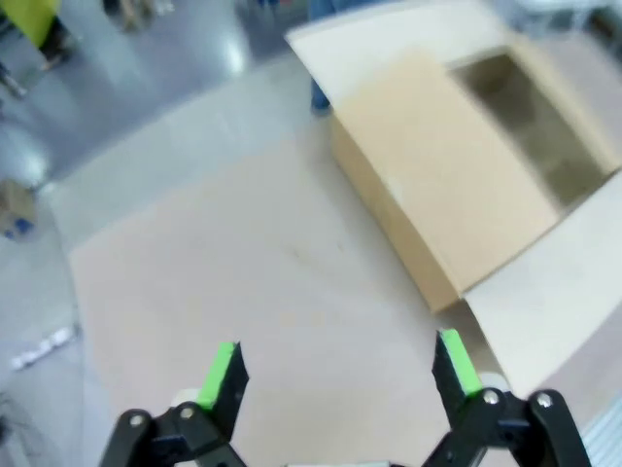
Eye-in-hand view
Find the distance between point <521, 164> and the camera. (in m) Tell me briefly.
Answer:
0.298 m or so.
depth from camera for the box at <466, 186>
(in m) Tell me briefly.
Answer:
Estimated at 0.323 m.
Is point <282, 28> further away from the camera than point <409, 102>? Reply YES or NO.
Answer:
YES
